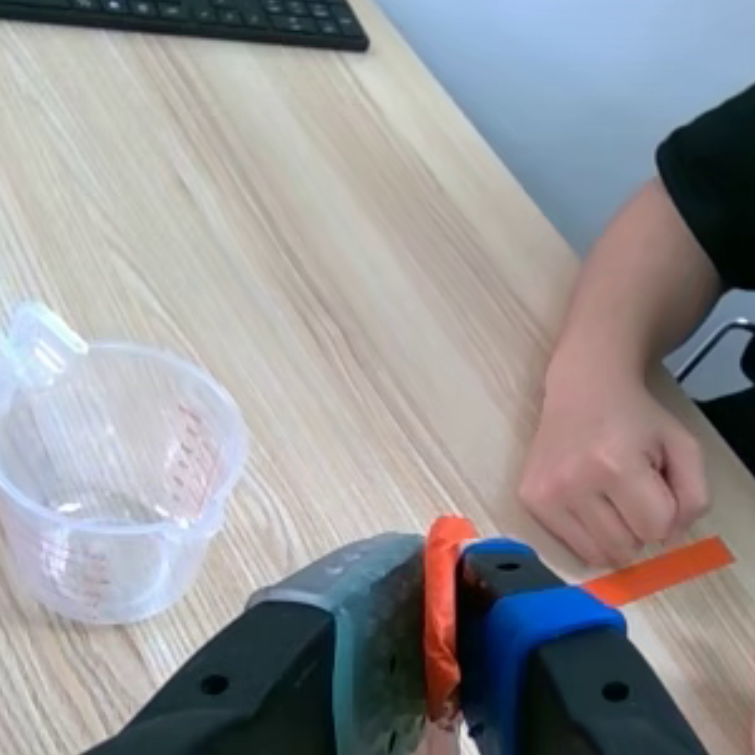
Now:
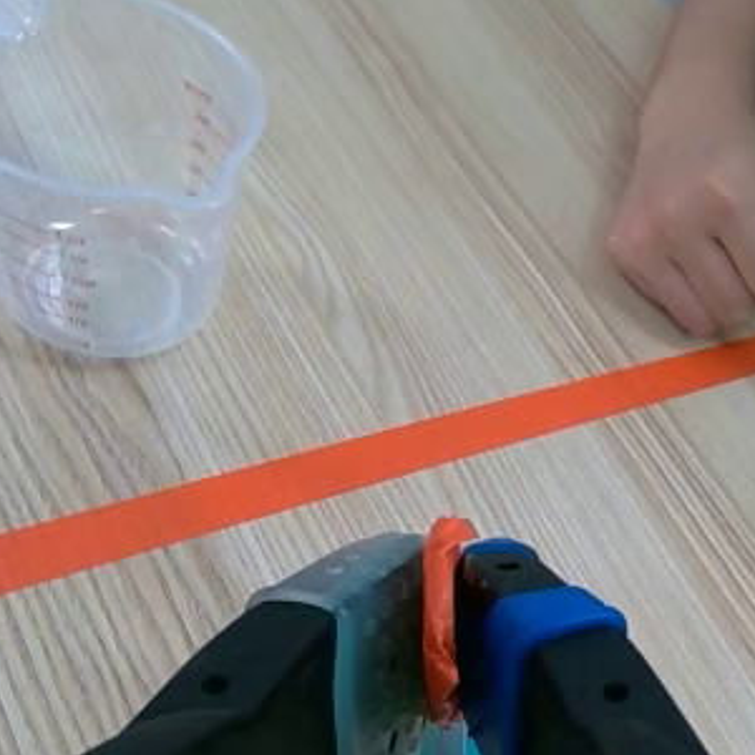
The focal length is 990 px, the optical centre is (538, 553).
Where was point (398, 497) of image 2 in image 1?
hidden
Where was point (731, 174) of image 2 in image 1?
[614, 448]
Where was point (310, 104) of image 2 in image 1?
[272, 374]
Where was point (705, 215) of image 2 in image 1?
[595, 479]
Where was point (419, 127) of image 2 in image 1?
[362, 389]
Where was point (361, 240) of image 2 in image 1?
[314, 498]
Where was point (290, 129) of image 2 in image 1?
[255, 399]
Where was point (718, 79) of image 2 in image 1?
[611, 350]
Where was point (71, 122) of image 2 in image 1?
[85, 434]
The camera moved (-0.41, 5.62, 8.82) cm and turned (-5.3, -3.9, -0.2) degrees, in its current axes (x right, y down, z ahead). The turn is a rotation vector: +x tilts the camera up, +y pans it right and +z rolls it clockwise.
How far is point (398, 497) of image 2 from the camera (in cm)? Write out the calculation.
Same point in image 1: hidden, so can't triangulate
Depth ≈ 35.0 cm
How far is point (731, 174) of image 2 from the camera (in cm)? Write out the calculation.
Same point in image 1: (614, 448)
Lens distortion: small
Without the rotation = (614, 448) rotated by (5.3, 3.9, 0.2) degrees = (684, 353)
Parallax in y = 353 - 174 = 179 px
Pixels from centre = 353 - 553 = -200 px
Depth = (focal length * move down - pixels from centre * move ahead) / parallax = (990 * 5.62 - (-200) * 8.82) / 179 = (5563.8 - (-1764)) / 179 = 7327.8 / 179 = 40.9 cm
